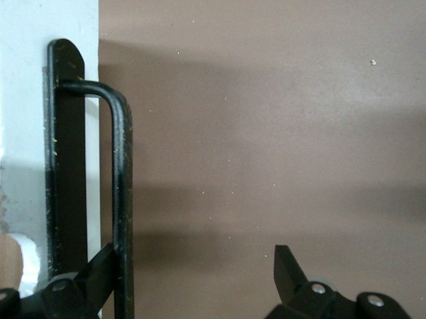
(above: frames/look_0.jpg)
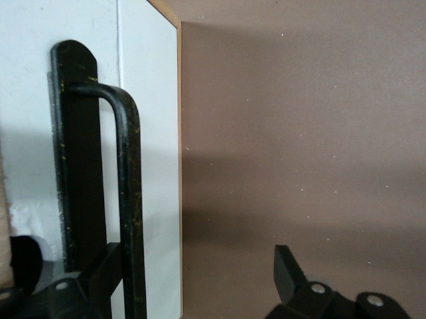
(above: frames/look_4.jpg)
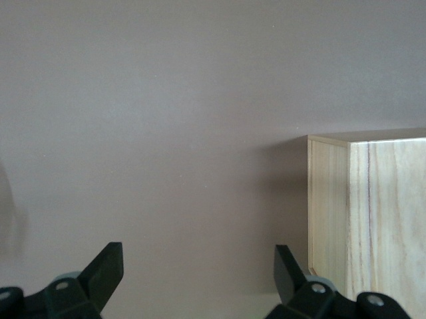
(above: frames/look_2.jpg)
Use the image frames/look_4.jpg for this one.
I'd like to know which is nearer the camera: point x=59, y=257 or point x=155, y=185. point x=59, y=257
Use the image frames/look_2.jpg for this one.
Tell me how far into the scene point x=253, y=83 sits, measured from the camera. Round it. approx. 0.60 m
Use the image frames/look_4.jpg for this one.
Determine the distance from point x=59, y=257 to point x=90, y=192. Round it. approx. 0.04 m
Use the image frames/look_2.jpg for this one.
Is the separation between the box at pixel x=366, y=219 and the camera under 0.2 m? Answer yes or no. no
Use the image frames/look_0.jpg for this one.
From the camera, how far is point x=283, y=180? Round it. approx. 0.28 m
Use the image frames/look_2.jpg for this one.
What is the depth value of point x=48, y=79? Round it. approx. 0.61 m
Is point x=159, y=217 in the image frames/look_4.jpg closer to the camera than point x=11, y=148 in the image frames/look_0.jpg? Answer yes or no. no
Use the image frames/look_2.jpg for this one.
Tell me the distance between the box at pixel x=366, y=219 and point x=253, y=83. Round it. approx. 0.37 m
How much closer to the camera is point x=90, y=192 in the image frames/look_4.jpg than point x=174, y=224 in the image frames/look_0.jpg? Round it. 0.15 m
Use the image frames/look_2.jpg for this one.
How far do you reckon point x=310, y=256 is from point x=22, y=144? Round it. approx. 0.77 m
